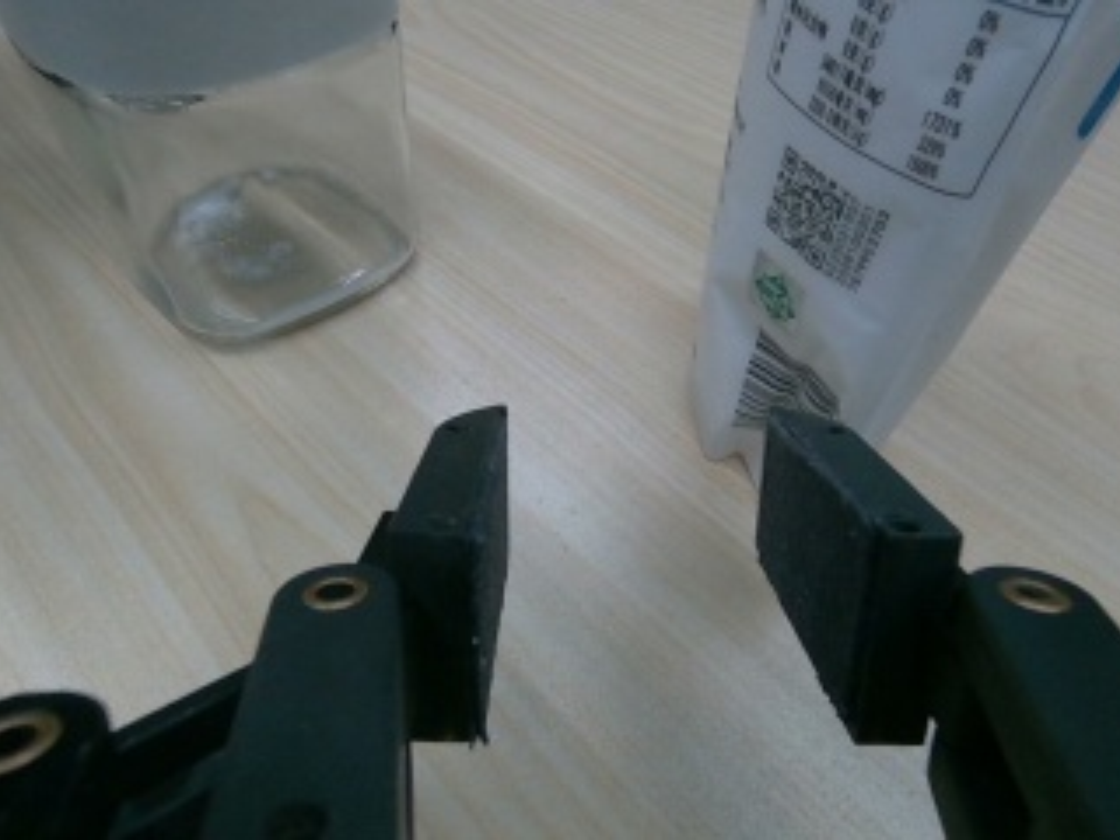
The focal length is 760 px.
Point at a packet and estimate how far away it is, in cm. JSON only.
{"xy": [922, 106], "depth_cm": 9.4}
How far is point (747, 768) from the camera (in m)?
0.137
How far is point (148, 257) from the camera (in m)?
0.173
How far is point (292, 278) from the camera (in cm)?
19.0
